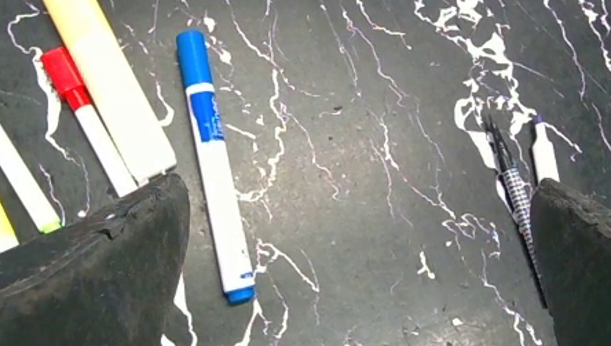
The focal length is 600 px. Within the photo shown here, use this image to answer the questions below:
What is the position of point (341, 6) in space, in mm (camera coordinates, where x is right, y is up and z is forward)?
(23, 103, 362)

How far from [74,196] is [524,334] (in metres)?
0.25

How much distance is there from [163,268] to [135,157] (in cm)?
18.3

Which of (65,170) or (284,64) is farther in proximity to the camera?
(284,64)

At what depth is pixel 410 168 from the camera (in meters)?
0.35

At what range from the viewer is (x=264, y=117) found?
33.7cm

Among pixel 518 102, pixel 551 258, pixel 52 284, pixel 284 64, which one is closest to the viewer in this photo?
pixel 52 284

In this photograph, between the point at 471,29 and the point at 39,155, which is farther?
the point at 471,29

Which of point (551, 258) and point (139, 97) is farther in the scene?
point (139, 97)

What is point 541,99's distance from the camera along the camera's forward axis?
0.38 m

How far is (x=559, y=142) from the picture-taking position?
1.214ft

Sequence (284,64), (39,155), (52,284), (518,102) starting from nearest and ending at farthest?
(52,284)
(39,155)
(284,64)
(518,102)

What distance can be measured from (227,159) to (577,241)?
0.23 metres

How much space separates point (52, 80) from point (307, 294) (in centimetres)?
16.9

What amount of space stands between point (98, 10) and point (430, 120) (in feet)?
0.64

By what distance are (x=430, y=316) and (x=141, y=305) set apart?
0.773 ft

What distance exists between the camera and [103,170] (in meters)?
0.31

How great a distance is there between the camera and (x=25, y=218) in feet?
0.99

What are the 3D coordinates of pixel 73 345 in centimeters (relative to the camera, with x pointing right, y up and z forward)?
(-3.5, -2.6, 9.7)

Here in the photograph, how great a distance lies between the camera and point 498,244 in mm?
346

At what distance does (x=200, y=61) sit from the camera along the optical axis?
1.052 feet

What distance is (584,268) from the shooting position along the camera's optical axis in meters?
0.11

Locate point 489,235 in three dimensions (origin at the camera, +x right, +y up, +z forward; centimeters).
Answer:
(10.9, -3.6, 34.7)
